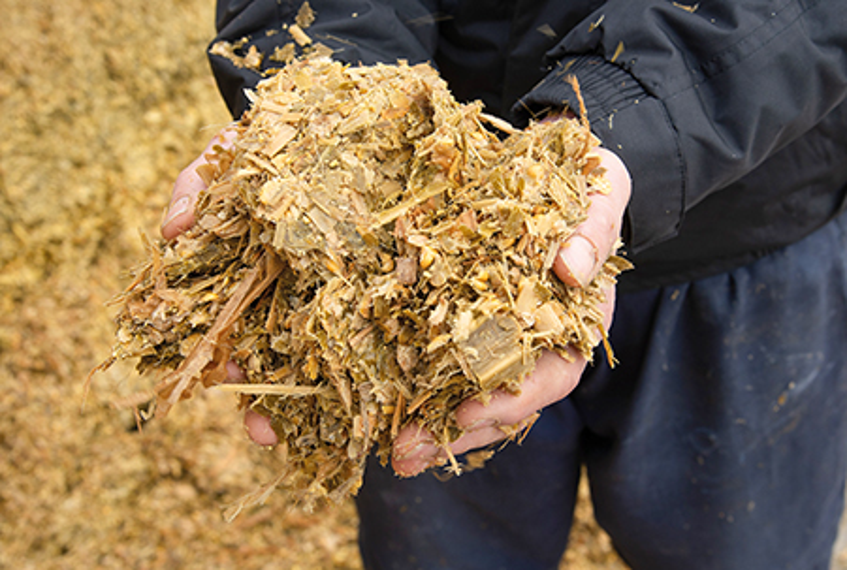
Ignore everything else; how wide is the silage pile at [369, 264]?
That'd be about 9.3 in.

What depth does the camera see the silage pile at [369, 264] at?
The depth is 13.8 in.

